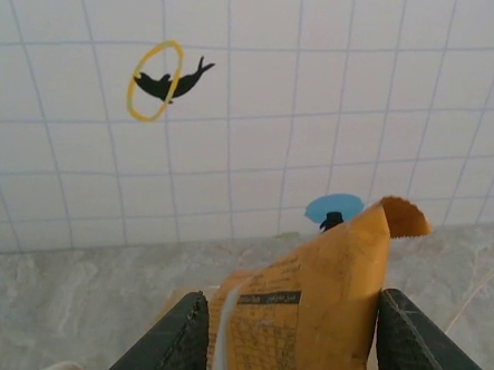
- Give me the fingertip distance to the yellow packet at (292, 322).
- About 1.2 cm
